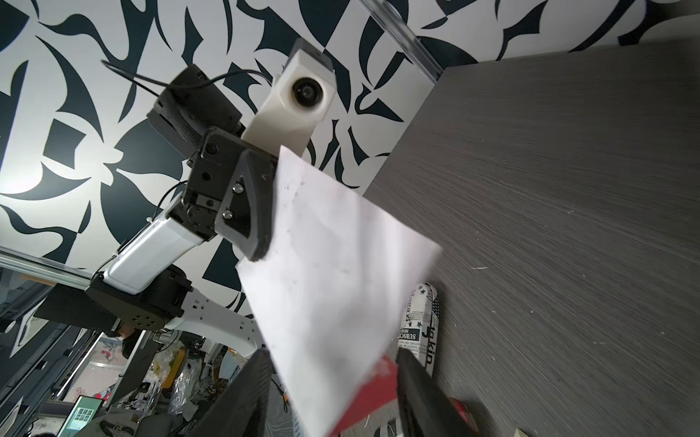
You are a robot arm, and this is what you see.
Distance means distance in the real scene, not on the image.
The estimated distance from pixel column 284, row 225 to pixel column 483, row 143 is 46 centimetres.
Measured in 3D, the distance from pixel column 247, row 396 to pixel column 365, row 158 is 74 centimetres.
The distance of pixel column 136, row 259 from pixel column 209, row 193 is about 25 centimetres.
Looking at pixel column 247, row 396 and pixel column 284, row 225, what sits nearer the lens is pixel column 247, row 396.
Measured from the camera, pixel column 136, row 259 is 35 centimetres away.
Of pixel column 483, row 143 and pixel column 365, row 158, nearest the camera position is pixel column 483, row 143.
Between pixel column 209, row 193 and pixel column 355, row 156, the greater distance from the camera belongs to pixel column 355, row 156.
